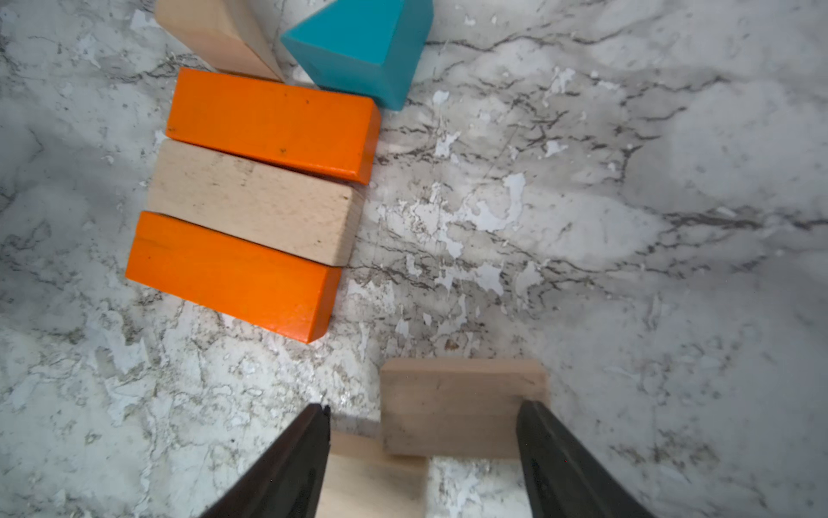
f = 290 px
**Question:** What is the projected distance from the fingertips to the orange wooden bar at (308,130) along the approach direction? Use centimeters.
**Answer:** 5.6 cm

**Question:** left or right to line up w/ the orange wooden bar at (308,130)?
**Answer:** left

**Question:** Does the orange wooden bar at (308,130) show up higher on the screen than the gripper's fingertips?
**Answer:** yes

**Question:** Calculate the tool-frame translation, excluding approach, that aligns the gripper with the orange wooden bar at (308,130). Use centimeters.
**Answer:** 4.1 cm to the left and 7.9 cm up

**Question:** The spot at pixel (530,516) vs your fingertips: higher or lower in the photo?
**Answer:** lower

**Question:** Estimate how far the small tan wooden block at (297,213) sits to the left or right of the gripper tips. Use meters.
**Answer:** 0.045 m to the left

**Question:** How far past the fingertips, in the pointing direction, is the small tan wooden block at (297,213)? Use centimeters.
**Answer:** 4.3 cm

